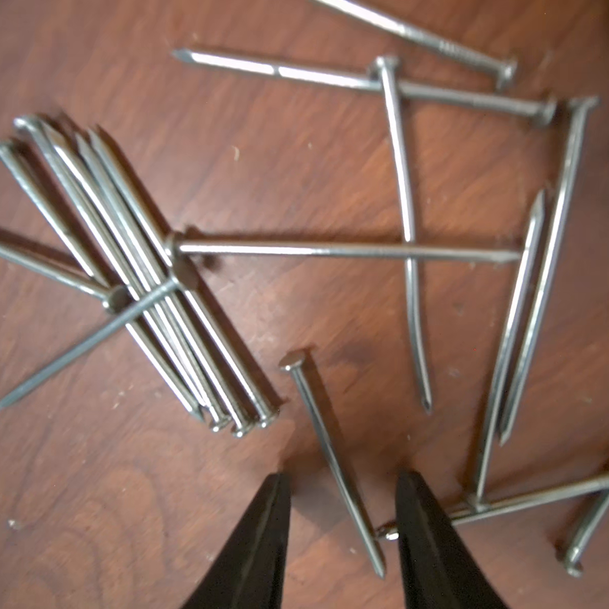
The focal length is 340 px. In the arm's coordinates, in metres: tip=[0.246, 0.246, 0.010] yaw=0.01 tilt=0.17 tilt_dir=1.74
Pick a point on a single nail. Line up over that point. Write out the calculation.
Single nail: pixel (334, 460)
Spot straight below the gripper: (346, 495)
Offset right in the image ≈ -0.004 m
Offset up in the image ≈ 0.012 m
Image right, in the arm's axes = (cos(yaw), sin(yaw)) = (cos(0.01), sin(0.01)) = (1.000, 0.010)
Image up, in the arm's axes = (-sin(yaw), cos(yaw)) = (-0.010, 1.000)
Move = offset right · image right + offset up · image up = -0.004 · (1.000, 0.010) + 0.012 · (-0.010, 1.000) = (-0.004, 0.012) m
Goal = tip + move = (0.246, 0.246) + (-0.004, 0.012) = (0.242, 0.258) m
Distance to move = √((-0.004)² + 0.012²) = 0.013 m
Lined up to begin with (within 0.02 m)? 0.013 < 0.02, so yes
